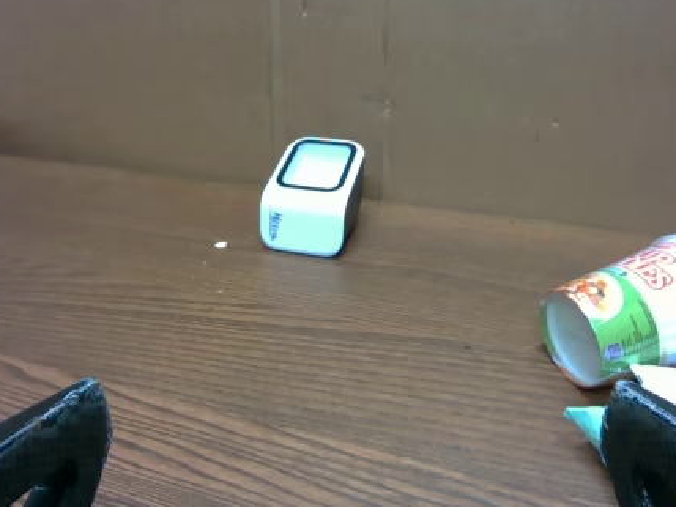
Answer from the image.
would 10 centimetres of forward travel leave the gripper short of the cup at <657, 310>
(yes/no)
Yes.
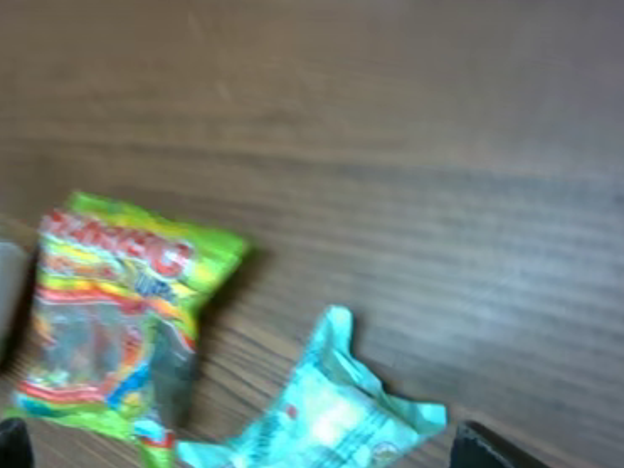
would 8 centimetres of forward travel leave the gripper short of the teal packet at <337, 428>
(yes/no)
Yes.
